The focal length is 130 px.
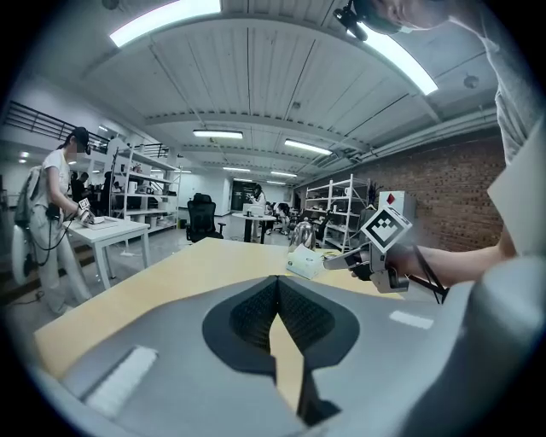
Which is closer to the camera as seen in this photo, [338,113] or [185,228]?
[338,113]

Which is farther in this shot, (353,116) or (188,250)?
(353,116)

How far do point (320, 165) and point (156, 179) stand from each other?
4.868m

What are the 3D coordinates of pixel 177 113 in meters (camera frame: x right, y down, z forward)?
(-2.105, -2.211, 1.979)

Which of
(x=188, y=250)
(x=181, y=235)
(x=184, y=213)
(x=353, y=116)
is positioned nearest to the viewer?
(x=188, y=250)

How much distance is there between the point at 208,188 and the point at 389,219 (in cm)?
569.6

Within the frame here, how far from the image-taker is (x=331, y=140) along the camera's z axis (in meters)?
2.517

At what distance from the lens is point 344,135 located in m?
2.511

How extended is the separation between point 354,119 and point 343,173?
7.149ft

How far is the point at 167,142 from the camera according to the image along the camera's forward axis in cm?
289.6

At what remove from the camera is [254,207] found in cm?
259.9

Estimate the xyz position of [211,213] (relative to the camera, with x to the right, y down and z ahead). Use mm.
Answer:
(-1138, -17, 2191)

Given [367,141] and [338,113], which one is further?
[367,141]

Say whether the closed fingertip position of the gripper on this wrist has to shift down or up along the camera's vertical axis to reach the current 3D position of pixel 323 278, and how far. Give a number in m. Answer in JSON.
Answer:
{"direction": "down", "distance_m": 0.219}

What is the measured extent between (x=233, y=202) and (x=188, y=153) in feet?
8.684

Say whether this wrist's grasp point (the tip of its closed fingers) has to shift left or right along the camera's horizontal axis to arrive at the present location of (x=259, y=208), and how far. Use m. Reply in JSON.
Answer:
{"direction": "left", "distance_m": 0.305}

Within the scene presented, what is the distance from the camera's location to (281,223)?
15.808ft

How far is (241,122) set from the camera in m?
2.231

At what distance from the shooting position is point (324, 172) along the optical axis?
4.686 m

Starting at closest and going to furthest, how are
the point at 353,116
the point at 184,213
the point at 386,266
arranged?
the point at 386,266, the point at 353,116, the point at 184,213

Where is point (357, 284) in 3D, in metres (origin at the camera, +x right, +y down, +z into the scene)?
(0.343, 0.290, 0.440)

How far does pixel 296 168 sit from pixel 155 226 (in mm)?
4907

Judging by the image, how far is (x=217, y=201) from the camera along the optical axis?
504.7 centimetres

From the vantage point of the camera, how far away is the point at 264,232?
284.5 centimetres

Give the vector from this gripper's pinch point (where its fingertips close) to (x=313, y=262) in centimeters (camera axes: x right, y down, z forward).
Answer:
(15.1, 14.0, 38.0)

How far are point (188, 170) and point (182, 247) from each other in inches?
158.30

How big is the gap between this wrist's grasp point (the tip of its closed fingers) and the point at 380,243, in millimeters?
194
